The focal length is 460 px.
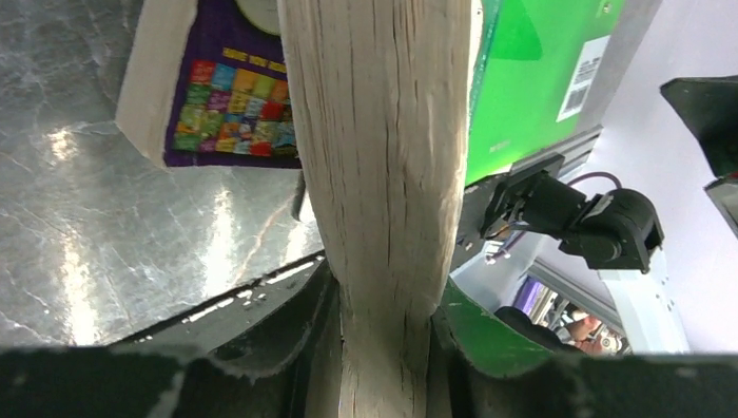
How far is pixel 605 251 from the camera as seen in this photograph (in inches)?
18.28

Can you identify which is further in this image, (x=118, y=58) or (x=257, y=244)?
(x=257, y=244)

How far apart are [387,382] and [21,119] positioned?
0.118 metres

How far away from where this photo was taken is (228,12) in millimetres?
124

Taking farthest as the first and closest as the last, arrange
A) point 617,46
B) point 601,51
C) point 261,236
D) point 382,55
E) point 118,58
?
1. point 617,46
2. point 601,51
3. point 261,236
4. point 118,58
5. point 382,55

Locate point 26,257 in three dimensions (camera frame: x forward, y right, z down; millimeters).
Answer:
(145, -106, 15)

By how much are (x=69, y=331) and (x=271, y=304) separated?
118 mm

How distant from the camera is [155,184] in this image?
0.543ft

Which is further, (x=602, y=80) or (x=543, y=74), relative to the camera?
(x=602, y=80)

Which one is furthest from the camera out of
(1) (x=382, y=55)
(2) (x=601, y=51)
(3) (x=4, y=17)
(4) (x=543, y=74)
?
(2) (x=601, y=51)

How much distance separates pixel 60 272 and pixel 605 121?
30.63 inches

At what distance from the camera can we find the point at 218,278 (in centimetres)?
21.8

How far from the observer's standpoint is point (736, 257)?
0.682 metres

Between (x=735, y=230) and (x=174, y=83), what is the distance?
0.332m

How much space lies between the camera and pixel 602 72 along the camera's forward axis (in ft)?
1.862

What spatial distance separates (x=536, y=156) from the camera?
0.532m

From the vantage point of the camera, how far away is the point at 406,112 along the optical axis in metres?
0.083

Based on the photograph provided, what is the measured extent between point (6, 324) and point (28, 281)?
17mm

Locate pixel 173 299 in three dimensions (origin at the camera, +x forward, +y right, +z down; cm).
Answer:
(20.3, -8.5, 3.9)

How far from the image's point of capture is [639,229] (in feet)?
1.500

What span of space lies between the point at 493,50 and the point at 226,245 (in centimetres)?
19.5

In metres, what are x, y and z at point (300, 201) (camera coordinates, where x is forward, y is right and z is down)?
(0.232, -0.034, -0.004)

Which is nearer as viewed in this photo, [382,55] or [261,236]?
[382,55]
